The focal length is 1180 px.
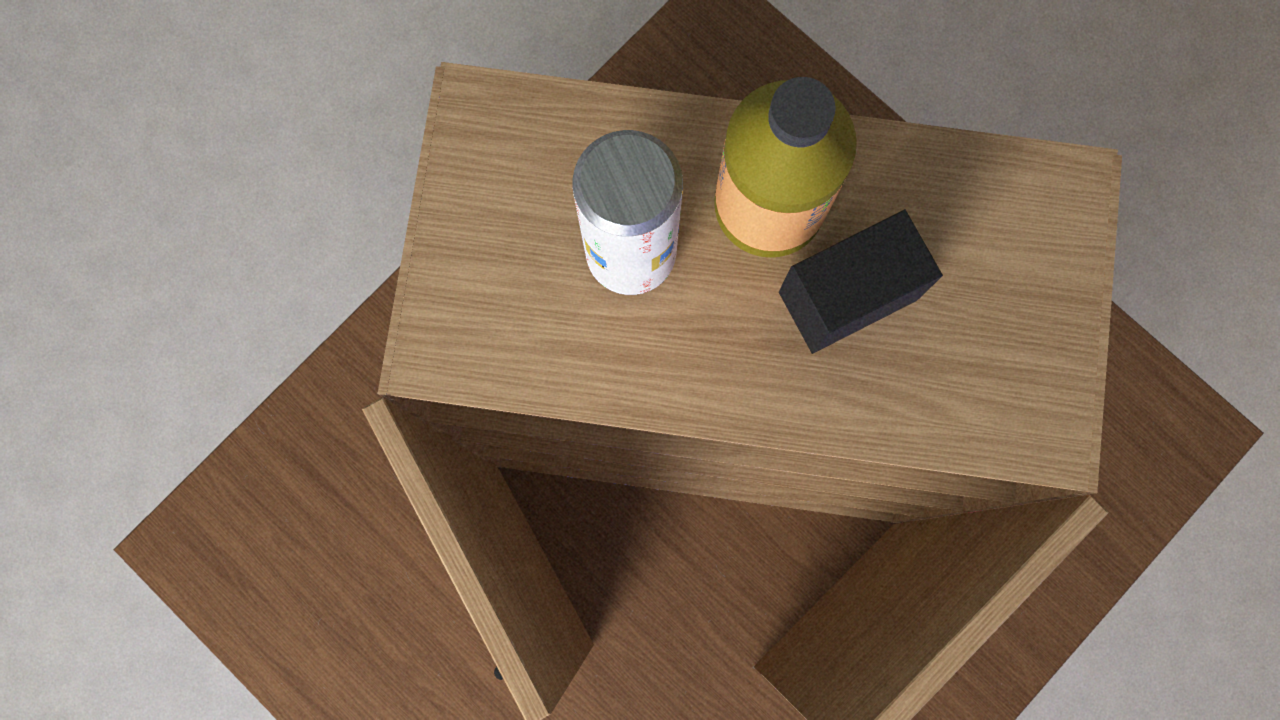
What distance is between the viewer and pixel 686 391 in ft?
2.22

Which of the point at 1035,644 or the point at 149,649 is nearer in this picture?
the point at 1035,644

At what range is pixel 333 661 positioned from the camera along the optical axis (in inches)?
46.53

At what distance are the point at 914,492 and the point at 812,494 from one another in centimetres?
14.8

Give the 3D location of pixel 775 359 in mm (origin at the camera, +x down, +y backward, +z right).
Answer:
(0, -681, 78)

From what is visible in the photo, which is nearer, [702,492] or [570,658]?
[570,658]

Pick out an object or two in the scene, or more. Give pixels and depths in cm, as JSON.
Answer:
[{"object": "can", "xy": [629, 210], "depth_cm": 55.7}]

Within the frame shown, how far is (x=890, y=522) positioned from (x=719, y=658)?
0.22m

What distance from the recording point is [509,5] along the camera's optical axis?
229.8 cm

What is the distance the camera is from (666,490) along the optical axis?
1207mm

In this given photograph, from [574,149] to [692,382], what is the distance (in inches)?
6.19

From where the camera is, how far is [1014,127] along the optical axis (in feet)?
7.38

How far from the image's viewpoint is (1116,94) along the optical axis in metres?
2.26

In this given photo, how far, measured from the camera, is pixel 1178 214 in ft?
7.28

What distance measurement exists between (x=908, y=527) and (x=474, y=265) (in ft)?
1.90

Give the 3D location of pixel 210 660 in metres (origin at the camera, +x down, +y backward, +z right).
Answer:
(0.535, -2.091, -0.764)

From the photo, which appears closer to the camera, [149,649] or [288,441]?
[288,441]

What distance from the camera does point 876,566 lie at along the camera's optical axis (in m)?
1.07
